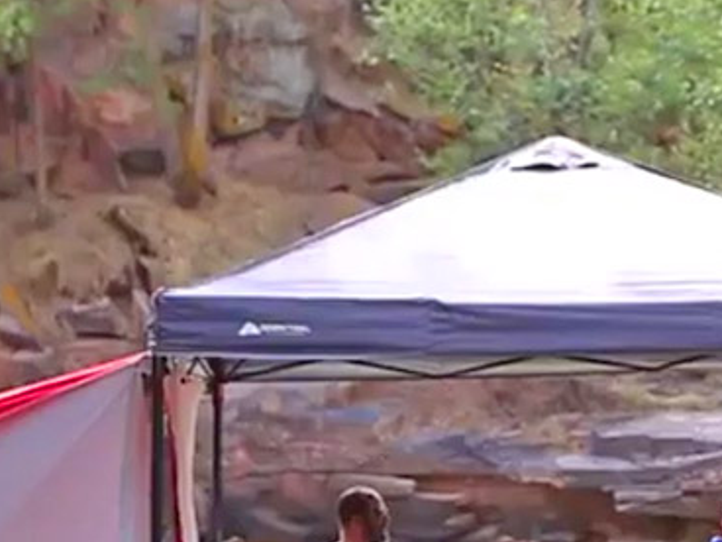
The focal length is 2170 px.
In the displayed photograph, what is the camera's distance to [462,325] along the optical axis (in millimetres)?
6564

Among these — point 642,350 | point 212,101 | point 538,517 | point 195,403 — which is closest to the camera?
point 642,350

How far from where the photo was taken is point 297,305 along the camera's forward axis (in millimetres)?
6553

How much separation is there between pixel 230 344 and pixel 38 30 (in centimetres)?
1918

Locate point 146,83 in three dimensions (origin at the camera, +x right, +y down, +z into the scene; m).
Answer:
(-2.43, -2.13, 25.09)

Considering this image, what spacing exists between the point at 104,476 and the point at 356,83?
1888cm

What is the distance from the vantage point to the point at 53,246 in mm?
24348

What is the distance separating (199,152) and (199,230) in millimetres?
1046

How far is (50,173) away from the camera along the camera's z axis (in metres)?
25.5

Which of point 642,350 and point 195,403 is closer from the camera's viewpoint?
point 642,350

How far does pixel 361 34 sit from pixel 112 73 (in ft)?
9.68

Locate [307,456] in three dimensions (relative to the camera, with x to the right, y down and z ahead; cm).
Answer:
(-51, 176, 2074)

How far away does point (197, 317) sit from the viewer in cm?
652

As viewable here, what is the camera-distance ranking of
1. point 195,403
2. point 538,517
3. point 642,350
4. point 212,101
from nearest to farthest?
point 642,350 → point 195,403 → point 538,517 → point 212,101

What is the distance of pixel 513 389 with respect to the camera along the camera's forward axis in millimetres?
21511

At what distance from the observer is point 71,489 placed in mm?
6939

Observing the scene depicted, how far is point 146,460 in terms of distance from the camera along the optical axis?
724 cm

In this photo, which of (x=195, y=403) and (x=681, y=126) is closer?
(x=195, y=403)

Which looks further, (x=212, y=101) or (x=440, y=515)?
(x=212, y=101)

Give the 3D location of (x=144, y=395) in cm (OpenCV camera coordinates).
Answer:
(-70, 40, 714)

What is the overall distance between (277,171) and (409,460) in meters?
5.84

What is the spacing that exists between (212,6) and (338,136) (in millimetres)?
2073

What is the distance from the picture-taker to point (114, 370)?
6.96 metres
